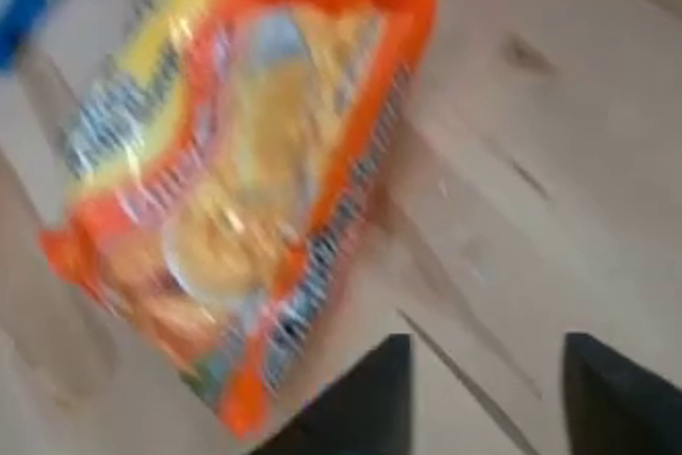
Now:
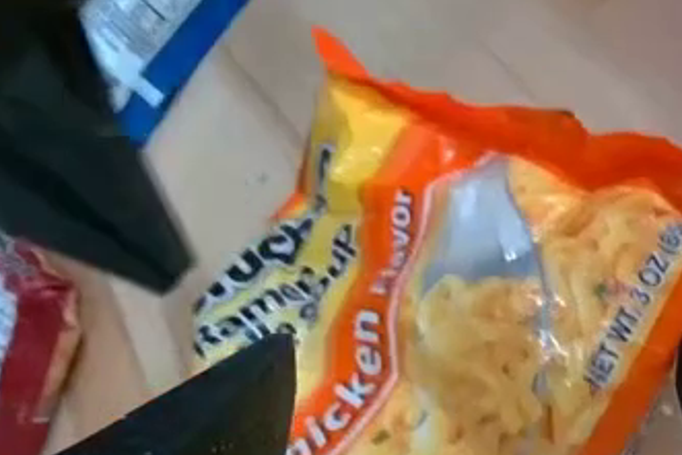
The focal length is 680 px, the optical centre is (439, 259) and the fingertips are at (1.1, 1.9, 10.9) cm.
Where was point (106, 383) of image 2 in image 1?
[3, 241]
